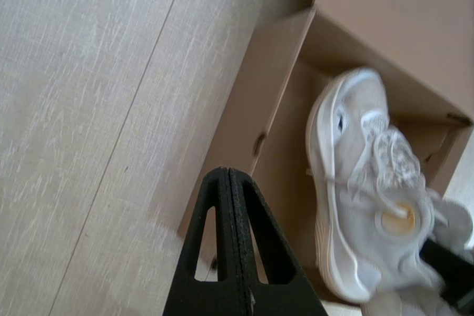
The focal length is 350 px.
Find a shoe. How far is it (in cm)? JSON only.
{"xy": [376, 214], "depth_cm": 41.0}
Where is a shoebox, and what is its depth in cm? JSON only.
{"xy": [435, 43], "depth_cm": 48.9}
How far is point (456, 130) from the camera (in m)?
0.525
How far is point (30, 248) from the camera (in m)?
0.444
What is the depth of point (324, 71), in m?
0.520
